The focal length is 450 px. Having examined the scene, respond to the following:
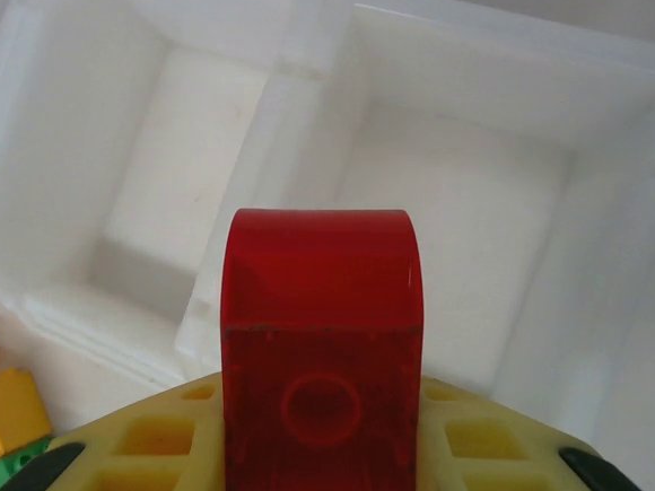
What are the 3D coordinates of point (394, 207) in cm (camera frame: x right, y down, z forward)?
(3.2, -1.9, 21.4)

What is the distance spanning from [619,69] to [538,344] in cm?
10.7

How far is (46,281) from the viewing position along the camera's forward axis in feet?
0.724

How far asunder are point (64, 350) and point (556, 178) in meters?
0.273

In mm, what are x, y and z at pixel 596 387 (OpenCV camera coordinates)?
(81, 43, 136)

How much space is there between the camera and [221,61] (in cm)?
23.6

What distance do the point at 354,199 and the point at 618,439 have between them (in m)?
0.156

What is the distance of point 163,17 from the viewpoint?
0.704ft

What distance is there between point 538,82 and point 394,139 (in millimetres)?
74

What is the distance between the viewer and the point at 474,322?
0.205m

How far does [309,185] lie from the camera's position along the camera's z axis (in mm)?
171

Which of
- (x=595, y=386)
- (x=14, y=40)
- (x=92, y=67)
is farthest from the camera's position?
(x=92, y=67)

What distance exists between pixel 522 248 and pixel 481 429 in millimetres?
151

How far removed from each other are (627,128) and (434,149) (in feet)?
0.255

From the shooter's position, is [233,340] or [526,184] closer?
[233,340]

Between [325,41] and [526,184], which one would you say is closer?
[325,41]

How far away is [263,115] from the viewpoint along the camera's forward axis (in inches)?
6.01

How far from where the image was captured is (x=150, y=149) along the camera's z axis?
242mm

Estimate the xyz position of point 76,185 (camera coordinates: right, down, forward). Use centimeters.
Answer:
(-13.2, -3.1, 22.6)

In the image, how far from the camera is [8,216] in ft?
0.642

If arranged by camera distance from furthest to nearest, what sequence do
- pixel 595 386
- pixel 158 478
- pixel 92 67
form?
pixel 92 67
pixel 595 386
pixel 158 478

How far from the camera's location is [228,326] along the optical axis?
67 mm

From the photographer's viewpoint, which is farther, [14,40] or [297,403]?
[14,40]
